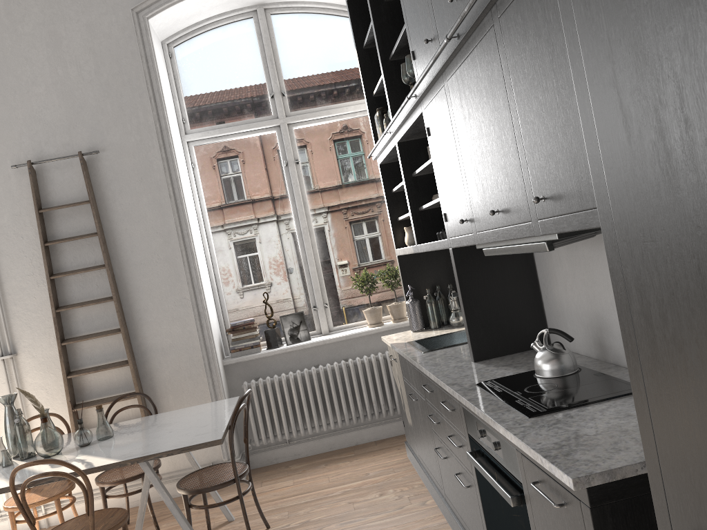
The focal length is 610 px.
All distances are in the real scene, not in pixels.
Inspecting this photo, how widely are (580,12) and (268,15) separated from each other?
4811mm

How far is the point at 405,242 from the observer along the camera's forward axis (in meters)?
4.50

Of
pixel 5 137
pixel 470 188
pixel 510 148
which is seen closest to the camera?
pixel 510 148

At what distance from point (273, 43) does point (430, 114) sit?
297 cm

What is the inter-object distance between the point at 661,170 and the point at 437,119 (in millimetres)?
1959

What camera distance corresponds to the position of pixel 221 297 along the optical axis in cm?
536

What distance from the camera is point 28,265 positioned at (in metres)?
4.73

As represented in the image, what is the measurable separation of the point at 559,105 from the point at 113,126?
159 inches

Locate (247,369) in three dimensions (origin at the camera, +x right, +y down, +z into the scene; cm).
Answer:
(-89, 84, 517)

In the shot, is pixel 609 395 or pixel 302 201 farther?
pixel 302 201

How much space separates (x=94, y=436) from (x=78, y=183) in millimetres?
1996

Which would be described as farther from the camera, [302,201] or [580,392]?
[302,201]

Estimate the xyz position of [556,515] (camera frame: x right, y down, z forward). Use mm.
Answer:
(571, 691, 1726)

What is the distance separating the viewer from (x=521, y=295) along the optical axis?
3068mm

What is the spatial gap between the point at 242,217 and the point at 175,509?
107 inches

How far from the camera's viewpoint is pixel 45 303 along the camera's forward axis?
4746 mm

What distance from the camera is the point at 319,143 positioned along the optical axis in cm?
546

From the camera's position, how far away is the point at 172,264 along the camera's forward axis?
4.84 metres

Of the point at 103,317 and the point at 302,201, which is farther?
the point at 302,201

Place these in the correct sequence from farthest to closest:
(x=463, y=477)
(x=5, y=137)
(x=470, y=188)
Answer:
(x=5, y=137), (x=463, y=477), (x=470, y=188)

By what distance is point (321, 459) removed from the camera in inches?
199

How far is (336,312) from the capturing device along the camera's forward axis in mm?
5477

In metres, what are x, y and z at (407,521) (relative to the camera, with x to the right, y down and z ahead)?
(0.31, 1.47, 3.59)
